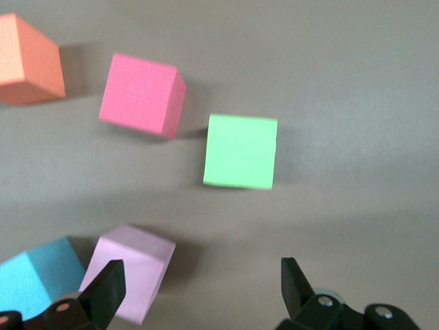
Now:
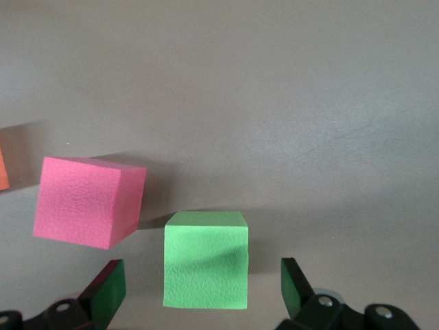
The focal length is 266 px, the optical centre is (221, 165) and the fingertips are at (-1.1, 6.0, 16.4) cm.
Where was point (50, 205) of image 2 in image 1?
[115, 91]
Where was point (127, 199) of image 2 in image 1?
[175, 101]
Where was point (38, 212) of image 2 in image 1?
[104, 98]
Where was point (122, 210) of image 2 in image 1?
[171, 107]
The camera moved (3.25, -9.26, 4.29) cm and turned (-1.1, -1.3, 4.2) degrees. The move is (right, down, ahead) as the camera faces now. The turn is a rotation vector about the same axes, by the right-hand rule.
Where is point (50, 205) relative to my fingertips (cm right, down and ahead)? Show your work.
Match in image 1: (115, 91)
Lens distortion: small
With the camera's turn undone = (115, 91) rotated by (1.1, 1.3, -4.2) degrees = (116, 94)
Parallax in y = 94 - 205 = -111 px
Pixels from centre = 94 - 165 = -71 px
Depth = (focal length · move down - pixels from centre · move ahead) / parallax = (266 · (-9.26) - (-71) · 4.29) / (-111) = (-2463.16 - (-304.59)) / (-111) = -2158.57 / (-111) = 19.4 cm
Right of the camera = (x - centre x) · depth / focal length = (50 - 221) · 19.4 / 266 = -12.5 cm
Down from the camera = (y - centre y) · depth / focal length = (205 - 165) · 19.4 / 266 = 2.9 cm
Offset = (right, down, depth) - fingertips = (-12.5, 2.9, 19.4) - (-1.1, 6.0, 16.4) = (-11.4, -3.1, 3.0) cm
Between the fingers? no
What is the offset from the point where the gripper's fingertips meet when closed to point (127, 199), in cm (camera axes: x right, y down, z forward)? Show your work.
Match in image 1: (175, 101)
Lens distortion: small
With the camera's turn undone = (175, 101) rotated by (1.1, 1.3, -4.2) degrees = (176, 99)
Parallax in y = 99 - 199 = -100 px
Pixels from centre = 99 - 165 = -66 px
Depth = (focal length · move down - pixels from centre · move ahead) / parallax = (266 · (-9.26) - (-66) · 4.29) / (-100) = (-2463.16 - (-283.14)) / (-100) = -2180.02 / (-100) = 21.8 cm
Right of the camera = (x - centre x) · depth / focal length = (127 - 221) · 21.8 / 266 = -7.7 cm
Down from the camera = (y - centre y) · depth / focal length = (199 - 165) · 21.8 / 266 = 2.8 cm
Offset = (right, down, depth) - fingertips = (-7.7, 2.8, 21.8) - (-1.1, 6.0, 16.4) = (-6.6, -3.2, 5.4) cm
Between the fingers? no
